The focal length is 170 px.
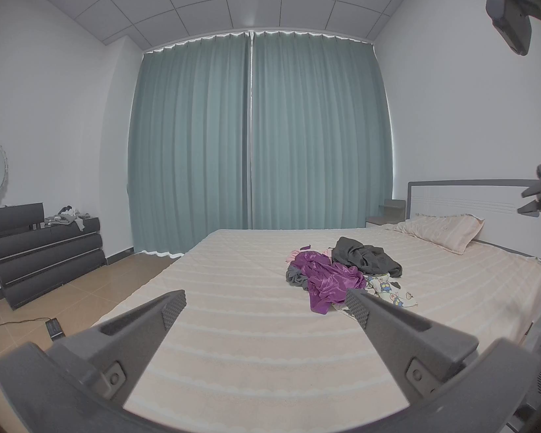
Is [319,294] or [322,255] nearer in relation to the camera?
[319,294]

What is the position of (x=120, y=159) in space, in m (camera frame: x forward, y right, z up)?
(1.548, -1.811, 0.674)

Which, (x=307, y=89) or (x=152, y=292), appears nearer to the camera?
(x=152, y=292)

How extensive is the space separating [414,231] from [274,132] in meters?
1.601

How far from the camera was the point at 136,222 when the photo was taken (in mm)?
1804

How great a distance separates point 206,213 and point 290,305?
5.136 ft

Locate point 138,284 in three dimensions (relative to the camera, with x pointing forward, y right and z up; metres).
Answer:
(1.286, -1.237, -0.658)

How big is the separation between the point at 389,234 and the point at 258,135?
156.4 centimetres

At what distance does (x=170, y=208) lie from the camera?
1804mm

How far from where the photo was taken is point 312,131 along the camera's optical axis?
1.700 m

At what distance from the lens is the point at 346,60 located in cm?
155.8

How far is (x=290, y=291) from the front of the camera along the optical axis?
560 millimetres

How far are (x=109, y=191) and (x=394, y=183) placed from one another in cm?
335.7

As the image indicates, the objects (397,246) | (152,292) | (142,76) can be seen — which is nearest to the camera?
(152,292)

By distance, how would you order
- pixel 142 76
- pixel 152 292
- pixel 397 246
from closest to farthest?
1. pixel 152 292
2. pixel 397 246
3. pixel 142 76

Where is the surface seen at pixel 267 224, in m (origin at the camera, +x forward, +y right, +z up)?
(1.828, -0.028, -0.083)

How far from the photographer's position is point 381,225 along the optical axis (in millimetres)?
1525

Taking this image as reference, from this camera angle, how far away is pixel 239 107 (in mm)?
1642

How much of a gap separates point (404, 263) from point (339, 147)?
1.438 m

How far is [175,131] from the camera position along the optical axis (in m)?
1.658

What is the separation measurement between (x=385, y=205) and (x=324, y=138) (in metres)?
1.103

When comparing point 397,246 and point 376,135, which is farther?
point 376,135

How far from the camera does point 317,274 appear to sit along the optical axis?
53.8 centimetres
